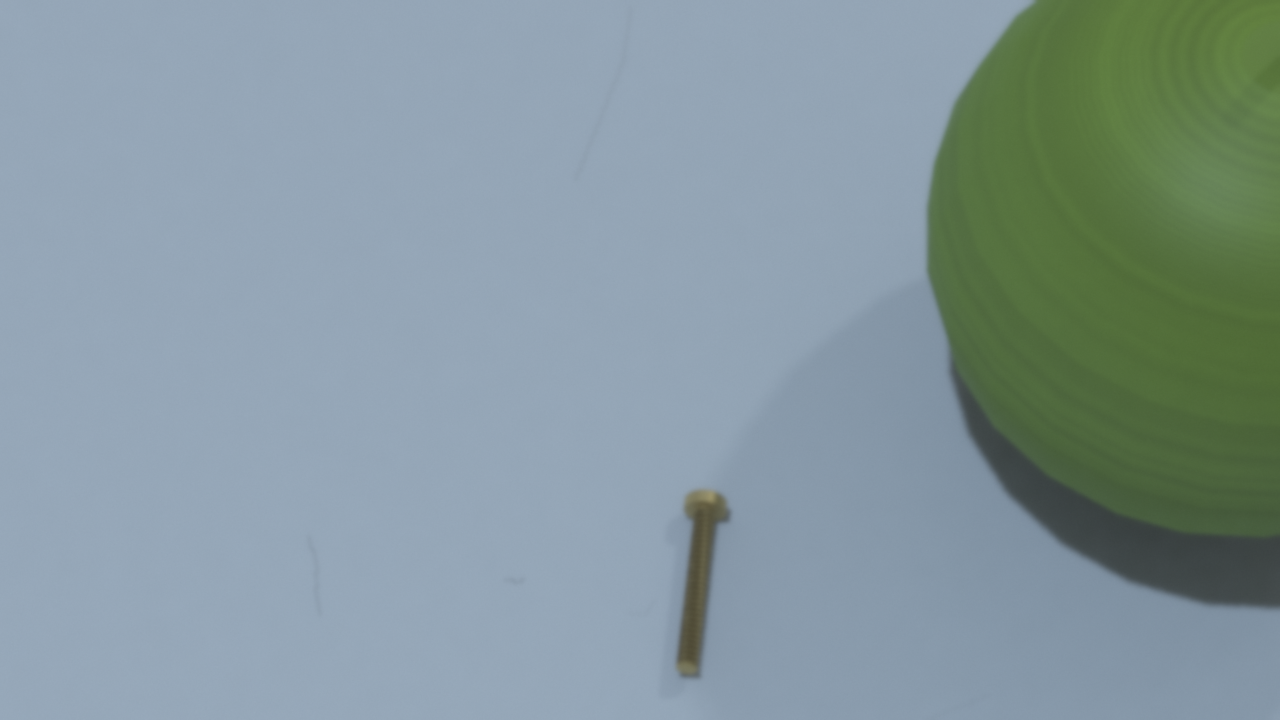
Input: How far is the bolt at 696,578 away from the spot at 1279,97? Measure in cm.
Output: 9.7 cm.
Input: Is the bolt at 696,578 in excess of 20 cm from the lens?
Output: Yes.
Input: Next, the distance between the spot at 1269,245 and the spot at 1084,230. Measure in cm.
Output: 2.1 cm.
Input: Need depth of the spot at 395,296 from the camera. Measure in cm.
Output: 37.4 cm.
Input: What distance is there between the spot at 483,16 and the spot at 1132,115? Measure in cm.
Output: 12.5 cm.
Input: Does the camera see the spot at 1279,97 from a shorter distance than the spot at 483,16?
Output: Yes.
Input: What depth would a depth sensor at the camera report for the spot at 1188,431? Measure in cm.
Output: 31.0 cm.
Input: Tell me the distance from the camera to the spot at 1132,115. Measure in cm.
Output: 30.7 cm.
